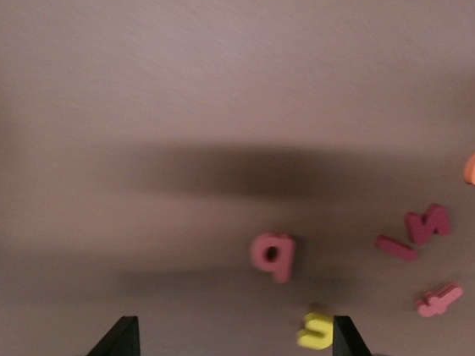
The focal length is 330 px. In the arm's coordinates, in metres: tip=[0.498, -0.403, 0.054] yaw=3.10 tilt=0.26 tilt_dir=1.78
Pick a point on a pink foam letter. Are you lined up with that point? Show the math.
Pink foam letter: pixel (273, 249)
Where the gripper would land: (236, 265)
Gap right in the picture ≈ 0.024 m
Gap up in the picture ≈ 0.011 m
Picture right, in the arm's axes = (cos(yaw), sin(yaw)) = (cos(3.10), sin(3.10)) = (-0.999, 0.042)
Picture up, in the arm's axes = (-sin(yaw), cos(yaw)) = (-0.042, -0.999)
Move = gap right * picture right + gap up * picture up = 0.024 * (-0.999, 0.042) + 0.011 * (-0.042, -0.999) = (-0.024, -0.010) m
Target = tip + move = (0.498, -0.403) + (-0.024, -0.010) = (0.474, -0.413) m
Length of the move = sqrt((-0.024)^2 + (-0.010)^2) = 0.026 m
Lined up (within 0.02 m)? 0.026 >= 0.02, so no
